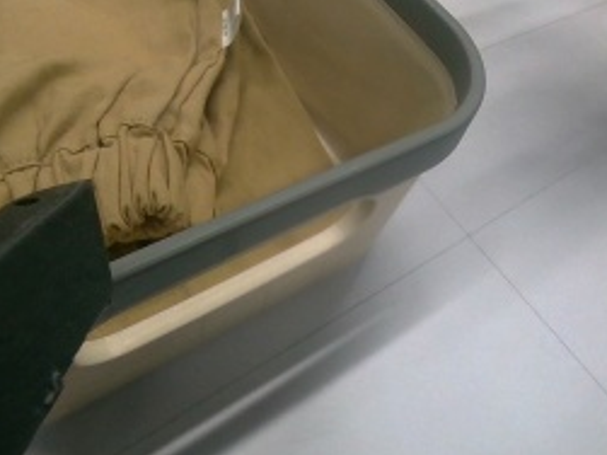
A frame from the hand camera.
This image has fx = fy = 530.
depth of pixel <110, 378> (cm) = 15
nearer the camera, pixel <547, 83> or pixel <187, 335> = pixel <187, 335>
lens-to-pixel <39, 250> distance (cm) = 7
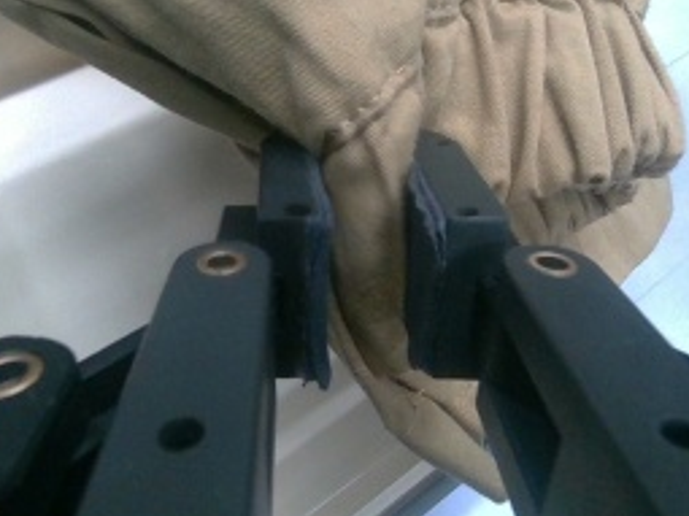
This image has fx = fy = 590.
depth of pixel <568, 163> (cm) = 12
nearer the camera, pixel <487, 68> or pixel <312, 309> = pixel <312, 309>
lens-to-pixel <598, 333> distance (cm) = 7
